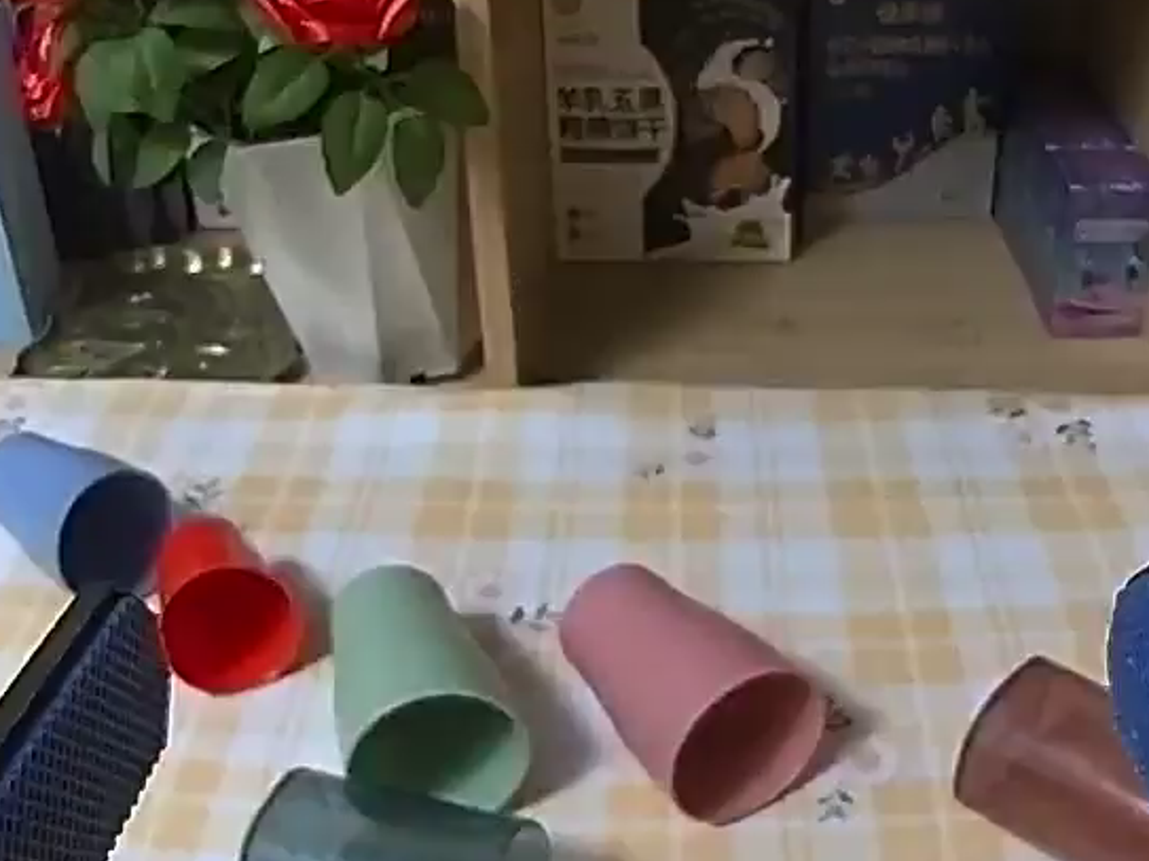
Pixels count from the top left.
A card covers exactly one half of the image, right or left. Which half must it be if the blue carton at pixel (913, 30) is hidden? Return JSON.
Answer: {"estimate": "right"}
If you traced a finger across the picture starting from its left side, would it hit the green cup at pixel (453, 737) after the grey-blue cup at pixel (89, 517)? Return JSON.
Answer: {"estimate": "yes"}
When the wrist drifts left in the image from above the green cup at pixel (453, 737), is it going away from or toward the pink cup at pixel (701, 699)? Return JSON.
Answer: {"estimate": "away from"}
To widen the gap between the red cup at pixel (229, 623) and the pink cup at pixel (701, 699) by nudging only the pink cup at pixel (701, 699), which side of the pink cup at pixel (701, 699) do you touch, right or left, in the camera's view? Return JSON.
Answer: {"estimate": "left"}
Which side should I shove the blue carton at pixel (913, 30) from, left or right, so it slides out of the frame across the more distant side edge? Return JSON.
Answer: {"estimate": "right"}
